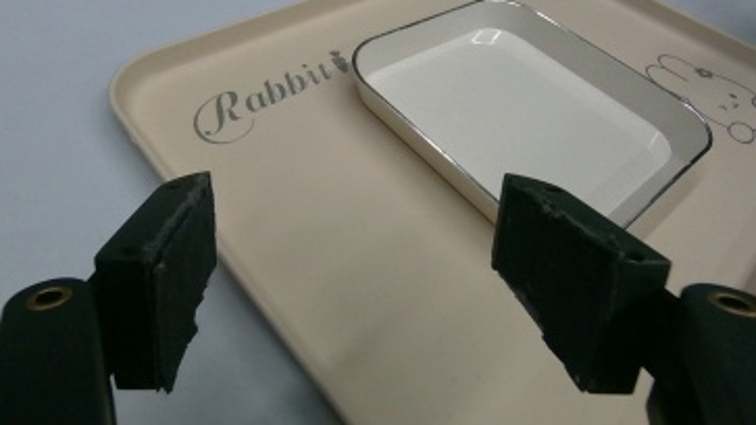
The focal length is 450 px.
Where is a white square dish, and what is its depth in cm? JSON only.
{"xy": [496, 90], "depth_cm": 26.4}
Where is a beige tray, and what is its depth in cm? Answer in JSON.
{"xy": [355, 240], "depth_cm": 18.9}
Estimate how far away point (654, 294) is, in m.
0.068
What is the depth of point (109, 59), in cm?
25.0
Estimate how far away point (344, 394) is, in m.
0.149
